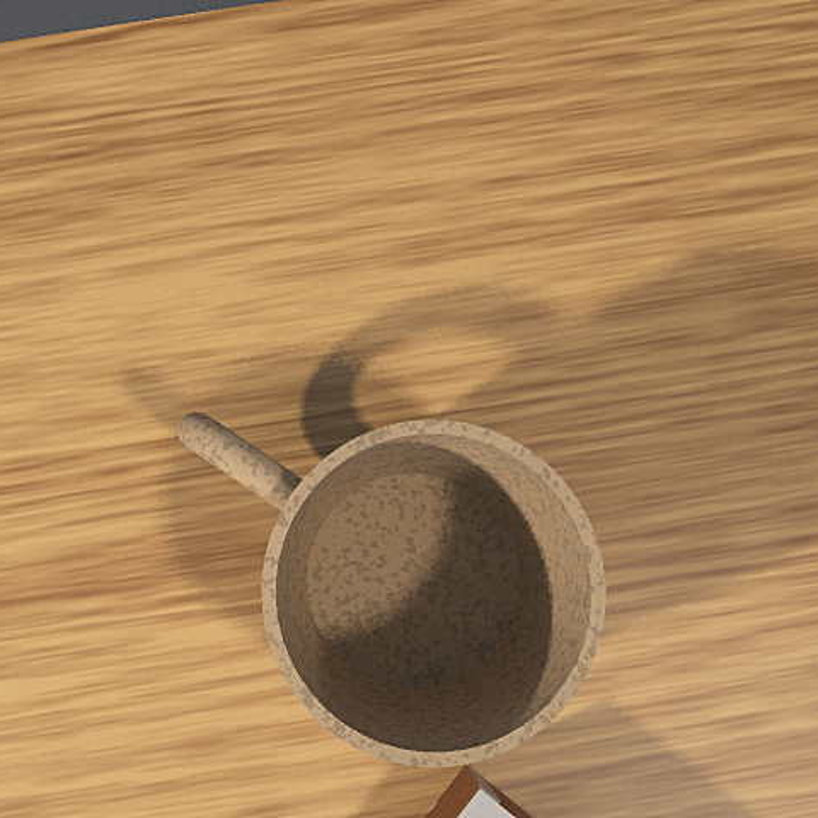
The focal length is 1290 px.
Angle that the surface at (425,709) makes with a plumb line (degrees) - 9°
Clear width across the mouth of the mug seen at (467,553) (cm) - 8 centimetres
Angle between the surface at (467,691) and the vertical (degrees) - 11°
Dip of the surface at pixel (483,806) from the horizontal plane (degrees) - 1°
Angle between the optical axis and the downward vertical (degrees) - 7°
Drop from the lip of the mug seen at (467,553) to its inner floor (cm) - 7 centimetres
